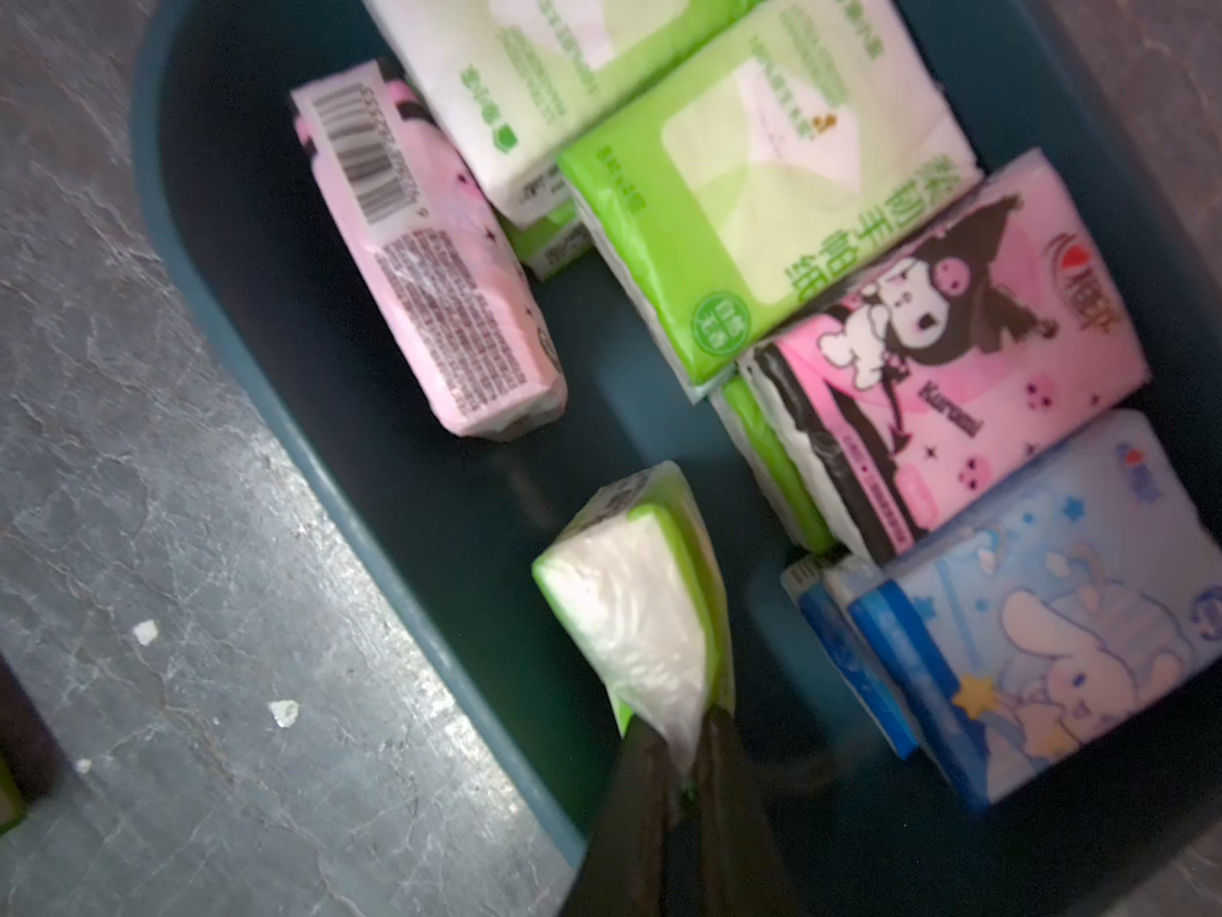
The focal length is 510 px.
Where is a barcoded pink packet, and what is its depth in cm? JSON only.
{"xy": [404, 199], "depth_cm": 10.5}
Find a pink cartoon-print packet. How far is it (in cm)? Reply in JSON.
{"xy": [979, 348], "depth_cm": 10.7}
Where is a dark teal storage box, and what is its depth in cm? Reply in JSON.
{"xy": [450, 510], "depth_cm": 12.3}
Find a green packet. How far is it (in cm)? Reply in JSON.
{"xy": [790, 150], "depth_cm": 10.3}
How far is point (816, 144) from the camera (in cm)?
10.4
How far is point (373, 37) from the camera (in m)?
0.11
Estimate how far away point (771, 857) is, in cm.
6.3
